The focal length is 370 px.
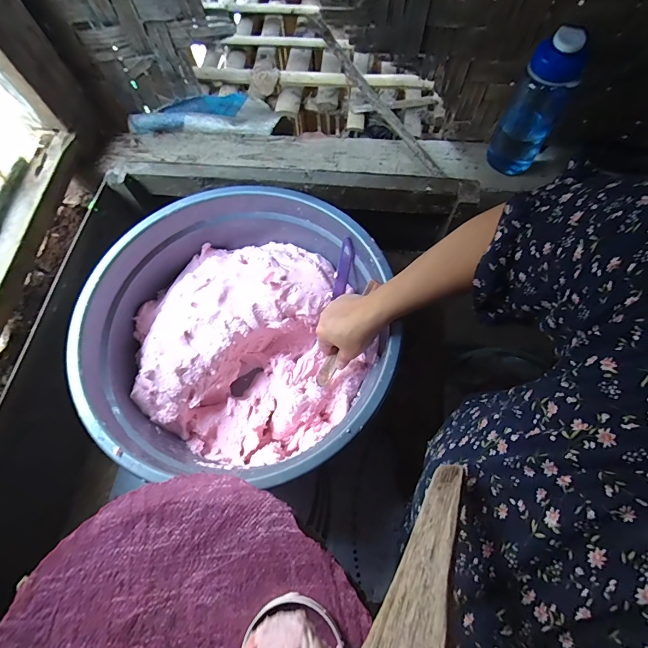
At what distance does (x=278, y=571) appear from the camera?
33.6 centimetres

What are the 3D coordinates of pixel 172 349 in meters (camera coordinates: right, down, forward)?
(-0.215, 0.037, 0.531)

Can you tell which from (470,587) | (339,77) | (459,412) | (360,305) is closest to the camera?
(470,587)

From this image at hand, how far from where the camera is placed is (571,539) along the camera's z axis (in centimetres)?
20.8

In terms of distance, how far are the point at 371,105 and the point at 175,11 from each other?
32.8 centimetres

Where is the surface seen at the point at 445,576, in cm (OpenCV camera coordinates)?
(6.9, 14.4, 21.4)

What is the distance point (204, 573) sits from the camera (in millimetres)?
341

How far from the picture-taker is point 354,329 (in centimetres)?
44.3

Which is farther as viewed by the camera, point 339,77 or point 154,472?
point 339,77

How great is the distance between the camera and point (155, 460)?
0.440 metres

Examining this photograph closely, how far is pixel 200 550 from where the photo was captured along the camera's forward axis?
346 millimetres

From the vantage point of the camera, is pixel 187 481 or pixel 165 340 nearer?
pixel 187 481

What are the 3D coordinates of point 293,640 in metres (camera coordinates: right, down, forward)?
(-0.011, 0.112, 0.132)

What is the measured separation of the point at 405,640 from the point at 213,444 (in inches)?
16.62

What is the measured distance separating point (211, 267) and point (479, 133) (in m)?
0.512

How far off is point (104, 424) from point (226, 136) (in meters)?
0.545

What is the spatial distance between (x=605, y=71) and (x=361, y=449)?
0.630 meters

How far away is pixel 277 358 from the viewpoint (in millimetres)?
604

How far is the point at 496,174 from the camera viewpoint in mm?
627

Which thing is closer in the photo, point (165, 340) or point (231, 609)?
point (231, 609)

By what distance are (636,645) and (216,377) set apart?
0.492m

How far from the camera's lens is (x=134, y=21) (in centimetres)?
55.4

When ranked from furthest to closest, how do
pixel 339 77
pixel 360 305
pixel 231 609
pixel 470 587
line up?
1. pixel 339 77
2. pixel 360 305
3. pixel 231 609
4. pixel 470 587
